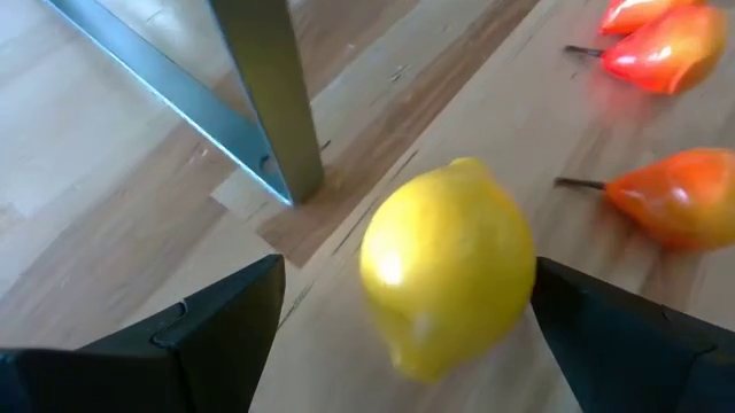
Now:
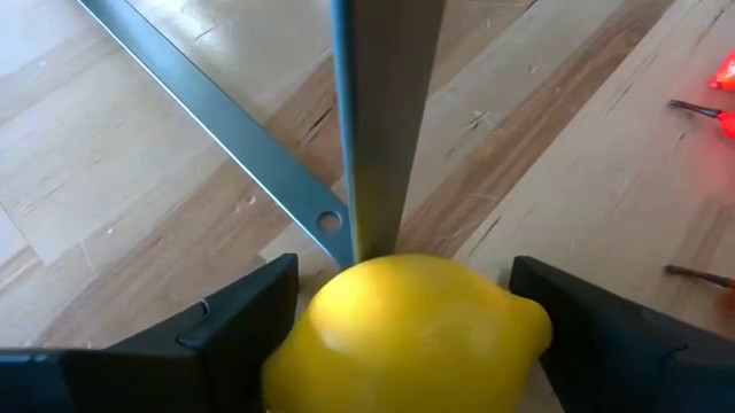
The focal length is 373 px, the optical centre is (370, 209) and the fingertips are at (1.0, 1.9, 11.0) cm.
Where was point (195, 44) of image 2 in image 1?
[149, 25]
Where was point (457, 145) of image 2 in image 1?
[380, 95]
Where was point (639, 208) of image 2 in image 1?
[535, 134]
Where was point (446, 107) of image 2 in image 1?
[370, 64]
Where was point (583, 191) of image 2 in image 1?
[489, 123]
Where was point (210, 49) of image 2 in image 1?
[163, 29]
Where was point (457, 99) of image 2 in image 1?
[380, 57]
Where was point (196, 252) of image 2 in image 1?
[158, 198]
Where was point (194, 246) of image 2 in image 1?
[156, 192]
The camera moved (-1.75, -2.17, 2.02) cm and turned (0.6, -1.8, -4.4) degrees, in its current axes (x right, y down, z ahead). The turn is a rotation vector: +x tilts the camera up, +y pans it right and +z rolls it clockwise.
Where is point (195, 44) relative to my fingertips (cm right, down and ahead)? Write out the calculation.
In image 1: (149, 25)
Lens distortion: small
With the camera's turn undone = (149, 25) rotated by (-0.6, 1.8, 4.4) degrees = (180, 17)
Parallax in y = 17 - 44 = -27 px
Pixels from centre = 17 - 209 = -192 px
Depth = (focal length × move down - pixels from centre × move ahead) / parallax = (373 × (-2.17) - (-192) × 2.02) / (-27) = (-809.41 - (-387.84)) / (-27) = -421.57 / (-27) = 15.6 cm
Right of the camera = (x - centre x) × depth / focal length = (195 - 370) × 15.6 / 373 = -7.3 cm
Down from the camera = (y - centre y) × depth / focal length = (44 - 209) × 15.6 / 373 = -6.9 cm
From the fingertips = (right, down, depth) - fingertips = (-7.3, -6.9, 15.6) - (1.0, 1.9, 11.0) = (-8.3, -8.8, 4.6) cm
Between the fingers? no
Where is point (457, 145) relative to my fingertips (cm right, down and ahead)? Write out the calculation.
In image 1: (380, 95)
Lens distortion: small
With the camera's turn undone = (380, 95) rotated by (-0.6, 1.8, 4.4) degrees = (400, 101)
Parallax in x = 400 - 457 = -57 px
Pixels from centre = 400 - 370 = 30 px
Depth = (focal length × move right - pixels from centre × move ahead) / parallax = (373 × (-1.75) - 30 × 2.02) / (-57) = (-652.75 - 60.6) / (-57) = -713.35 / (-57) = 12.5 cm
Right of the camera = (x - centre x) × depth / focal length = (457 - 370) × 12.5 / 373 = 2.9 cm
Down from the camera = (y - centre y) × depth / focal length = (145 - 209) × 12.5 / 373 = -2.1 cm
From the fingertips = (right, down, depth) - fingertips = (2.9, -2.1, 12.5) - (1.0, 1.9, 11.0) = (1.9, -4.0, 1.5) cm
Between the fingers? no
